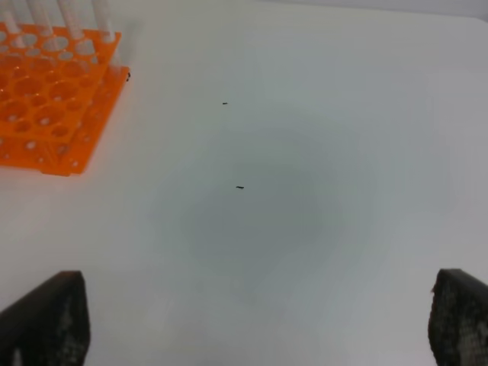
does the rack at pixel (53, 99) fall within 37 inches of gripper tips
yes
